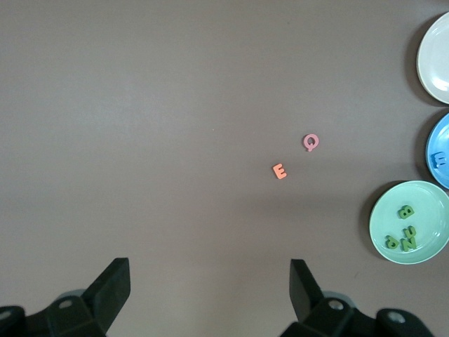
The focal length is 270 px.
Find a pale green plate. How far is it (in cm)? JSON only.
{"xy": [429, 201], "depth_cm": 63.4}
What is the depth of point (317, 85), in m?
0.60
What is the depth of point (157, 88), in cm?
58.5
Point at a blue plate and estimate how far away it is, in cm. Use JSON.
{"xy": [437, 150], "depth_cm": 61.6}
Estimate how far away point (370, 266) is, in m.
0.66
